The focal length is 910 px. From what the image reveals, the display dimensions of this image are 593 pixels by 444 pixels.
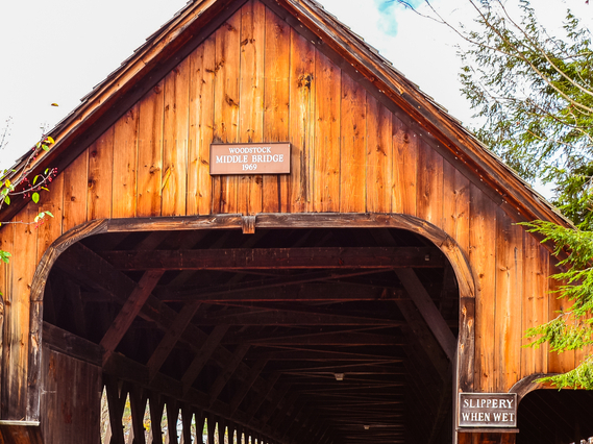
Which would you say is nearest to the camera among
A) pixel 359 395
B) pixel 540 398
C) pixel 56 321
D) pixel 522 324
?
pixel 522 324

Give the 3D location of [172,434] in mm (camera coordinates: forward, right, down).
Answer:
(11453, -1586, 2707)

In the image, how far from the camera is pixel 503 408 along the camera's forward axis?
22.6 feet

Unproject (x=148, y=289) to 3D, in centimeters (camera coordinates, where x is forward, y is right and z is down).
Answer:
(874, -142, 65)

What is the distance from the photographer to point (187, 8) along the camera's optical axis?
7.64 metres

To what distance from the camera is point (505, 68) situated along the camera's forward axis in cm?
1343

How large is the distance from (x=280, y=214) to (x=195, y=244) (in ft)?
8.44

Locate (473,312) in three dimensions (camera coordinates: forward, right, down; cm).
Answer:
(713, 140, 71)

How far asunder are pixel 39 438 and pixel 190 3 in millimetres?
3749

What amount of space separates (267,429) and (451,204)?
1257 cm

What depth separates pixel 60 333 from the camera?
25.5 feet

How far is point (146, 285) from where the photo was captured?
28.7 ft

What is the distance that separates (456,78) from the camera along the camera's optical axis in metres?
14.3

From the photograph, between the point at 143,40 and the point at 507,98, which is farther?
the point at 507,98

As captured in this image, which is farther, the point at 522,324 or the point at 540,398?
the point at 540,398

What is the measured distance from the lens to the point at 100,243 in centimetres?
891

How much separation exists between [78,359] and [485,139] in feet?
26.9

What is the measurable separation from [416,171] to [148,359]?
4819 millimetres

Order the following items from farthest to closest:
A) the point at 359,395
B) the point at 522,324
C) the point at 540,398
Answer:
the point at 359,395
the point at 540,398
the point at 522,324

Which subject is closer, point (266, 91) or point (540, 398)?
point (266, 91)

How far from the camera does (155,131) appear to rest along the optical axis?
764cm

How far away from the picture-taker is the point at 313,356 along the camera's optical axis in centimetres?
1572

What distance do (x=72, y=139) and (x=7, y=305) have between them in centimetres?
147
